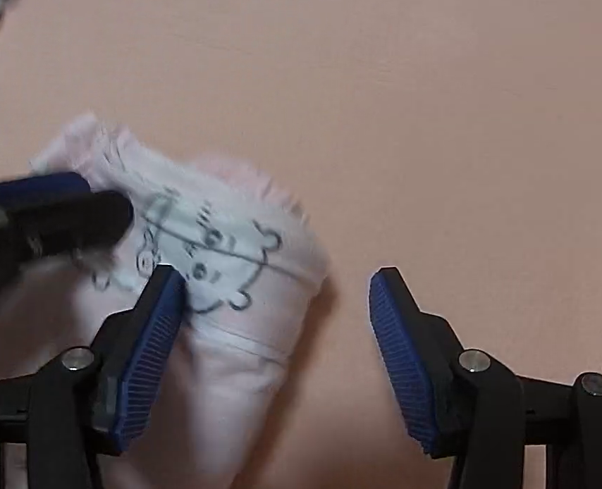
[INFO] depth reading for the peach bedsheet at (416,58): 202 millimetres
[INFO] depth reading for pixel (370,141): 186 millimetres
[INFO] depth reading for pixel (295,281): 126 millimetres
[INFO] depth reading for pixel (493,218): 170 millimetres
